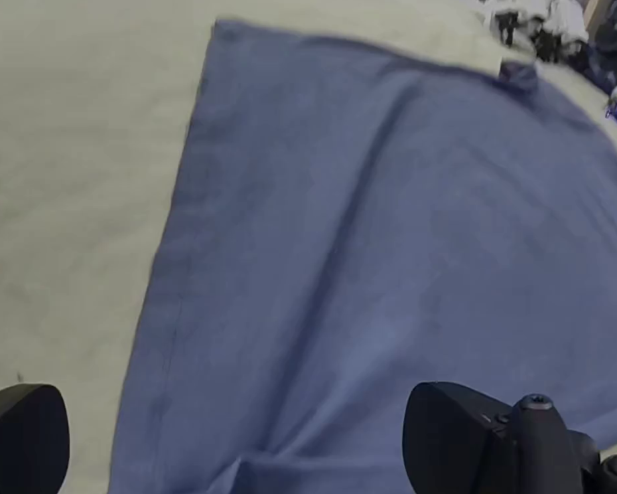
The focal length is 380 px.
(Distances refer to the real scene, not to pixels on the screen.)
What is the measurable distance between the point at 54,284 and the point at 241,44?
329 millimetres

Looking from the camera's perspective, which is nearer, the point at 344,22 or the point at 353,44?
the point at 353,44

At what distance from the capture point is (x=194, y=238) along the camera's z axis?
8.31 inches

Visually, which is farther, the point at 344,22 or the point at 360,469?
the point at 344,22

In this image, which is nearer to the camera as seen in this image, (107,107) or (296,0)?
(107,107)

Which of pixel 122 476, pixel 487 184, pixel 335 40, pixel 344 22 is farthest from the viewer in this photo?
pixel 344 22

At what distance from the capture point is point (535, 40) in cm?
77.4

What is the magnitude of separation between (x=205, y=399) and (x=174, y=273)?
0.233 ft

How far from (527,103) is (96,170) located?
22.27 inches

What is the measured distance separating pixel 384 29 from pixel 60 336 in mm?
603

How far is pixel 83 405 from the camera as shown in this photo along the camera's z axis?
140 mm

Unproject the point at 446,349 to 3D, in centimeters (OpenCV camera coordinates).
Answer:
(8.1, 6.0, 20.8)

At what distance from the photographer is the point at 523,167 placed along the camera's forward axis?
36.7cm

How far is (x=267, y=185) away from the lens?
25.2 cm

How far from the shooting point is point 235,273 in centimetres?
20.3

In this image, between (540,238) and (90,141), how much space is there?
0.379 meters

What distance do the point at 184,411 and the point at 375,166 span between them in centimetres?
22.6

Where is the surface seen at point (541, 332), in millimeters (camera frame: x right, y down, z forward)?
(166, 62, 234)

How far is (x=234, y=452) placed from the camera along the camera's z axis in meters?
0.146

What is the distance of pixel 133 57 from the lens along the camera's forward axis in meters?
0.324

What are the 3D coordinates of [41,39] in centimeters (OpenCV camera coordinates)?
(-30.9, -24.6, 31.9)

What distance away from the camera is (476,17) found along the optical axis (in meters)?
0.838

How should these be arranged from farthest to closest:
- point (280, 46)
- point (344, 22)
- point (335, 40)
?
point (344, 22), point (335, 40), point (280, 46)
